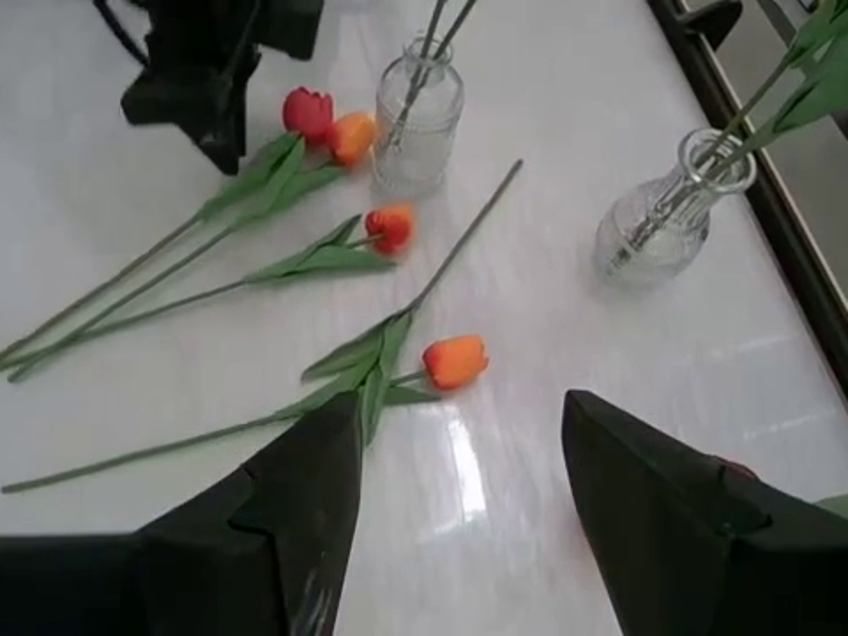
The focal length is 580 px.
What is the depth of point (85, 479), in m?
0.366
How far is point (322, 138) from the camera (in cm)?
46.9
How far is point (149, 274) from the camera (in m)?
0.427
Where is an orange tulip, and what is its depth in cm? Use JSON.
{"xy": [456, 361], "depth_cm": 39.4}
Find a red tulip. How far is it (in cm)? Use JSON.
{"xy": [306, 112], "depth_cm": 46.0}
